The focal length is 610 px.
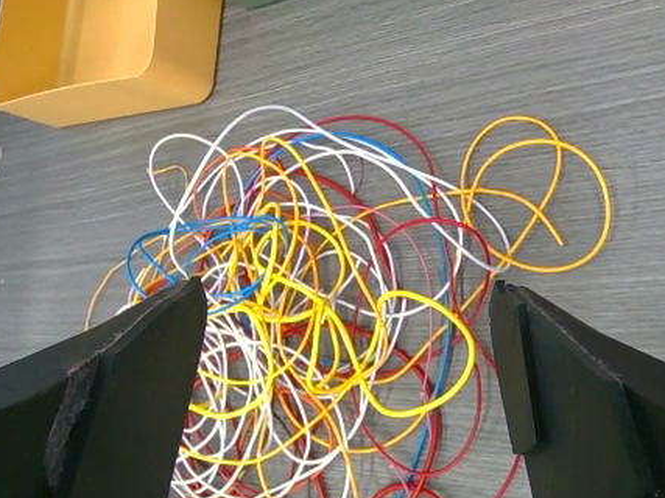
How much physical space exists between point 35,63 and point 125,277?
0.199 meters

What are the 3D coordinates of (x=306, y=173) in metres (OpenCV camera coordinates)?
(-0.016, -0.045, 0.365)

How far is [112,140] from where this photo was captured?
472 mm

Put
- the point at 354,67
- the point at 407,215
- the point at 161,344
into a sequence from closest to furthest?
1. the point at 161,344
2. the point at 407,215
3. the point at 354,67

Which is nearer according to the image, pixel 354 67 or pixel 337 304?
pixel 337 304

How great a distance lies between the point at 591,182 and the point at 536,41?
82 millimetres

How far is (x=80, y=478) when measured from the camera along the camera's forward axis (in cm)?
8.9

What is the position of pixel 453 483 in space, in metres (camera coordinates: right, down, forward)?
(0.060, 0.115, 0.300)

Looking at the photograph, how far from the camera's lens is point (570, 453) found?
10.1 centimetres

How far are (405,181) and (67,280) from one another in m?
0.289

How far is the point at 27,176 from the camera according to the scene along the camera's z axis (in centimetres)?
52.5

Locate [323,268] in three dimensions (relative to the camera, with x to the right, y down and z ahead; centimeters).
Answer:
(-0.5, 1.1, 35.1)

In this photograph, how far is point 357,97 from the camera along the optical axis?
361 millimetres

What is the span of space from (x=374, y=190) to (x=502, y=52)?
10.2 cm

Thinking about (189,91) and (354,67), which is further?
(189,91)

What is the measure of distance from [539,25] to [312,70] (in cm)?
14.1

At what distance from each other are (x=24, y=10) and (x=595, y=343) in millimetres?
522

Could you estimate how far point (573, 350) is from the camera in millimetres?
99

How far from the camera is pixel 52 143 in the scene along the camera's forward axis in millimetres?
514

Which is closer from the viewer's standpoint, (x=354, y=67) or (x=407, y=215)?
(x=407, y=215)

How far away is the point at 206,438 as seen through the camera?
377 mm

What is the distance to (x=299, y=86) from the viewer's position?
38.5cm

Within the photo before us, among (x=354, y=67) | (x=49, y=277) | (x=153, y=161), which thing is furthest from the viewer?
(x=49, y=277)
